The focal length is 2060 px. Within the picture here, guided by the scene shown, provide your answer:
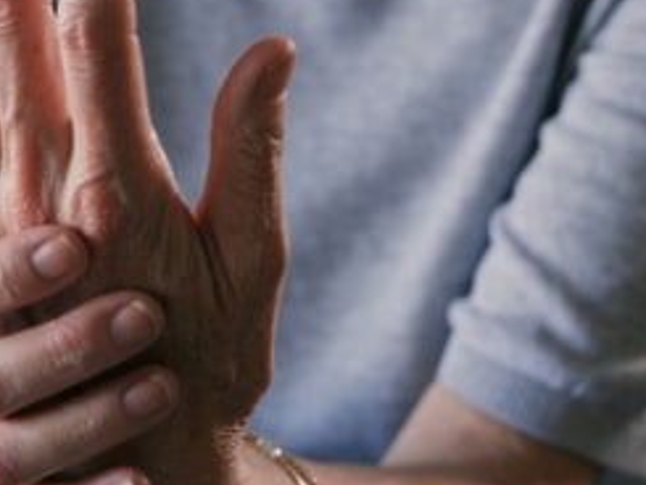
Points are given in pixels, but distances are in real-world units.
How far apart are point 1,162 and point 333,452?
0.34 m

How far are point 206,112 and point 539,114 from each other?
0.17 metres

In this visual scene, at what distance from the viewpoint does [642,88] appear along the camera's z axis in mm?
949

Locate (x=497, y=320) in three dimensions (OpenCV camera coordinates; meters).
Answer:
(0.08, 0.04, 0.96)

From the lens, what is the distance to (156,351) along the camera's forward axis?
30.2 inches

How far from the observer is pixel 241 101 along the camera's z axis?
738mm

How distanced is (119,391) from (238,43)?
348 millimetres

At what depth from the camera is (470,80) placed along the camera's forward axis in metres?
1.03

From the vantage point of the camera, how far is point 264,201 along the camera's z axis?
0.76 m

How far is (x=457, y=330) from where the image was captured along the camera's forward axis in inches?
38.4

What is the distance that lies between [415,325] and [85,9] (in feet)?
1.16

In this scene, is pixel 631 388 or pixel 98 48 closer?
pixel 98 48

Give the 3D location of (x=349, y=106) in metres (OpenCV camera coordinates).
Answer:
(0.01, -0.07, 1.04)

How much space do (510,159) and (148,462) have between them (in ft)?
1.00

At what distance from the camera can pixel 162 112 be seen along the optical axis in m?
1.06

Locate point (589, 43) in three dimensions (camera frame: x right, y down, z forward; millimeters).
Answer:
(130, -97, 1007)

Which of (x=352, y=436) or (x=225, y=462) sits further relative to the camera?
(x=352, y=436)

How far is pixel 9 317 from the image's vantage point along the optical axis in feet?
2.55

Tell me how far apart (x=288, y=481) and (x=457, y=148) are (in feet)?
0.82

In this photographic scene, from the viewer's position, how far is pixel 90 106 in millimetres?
735
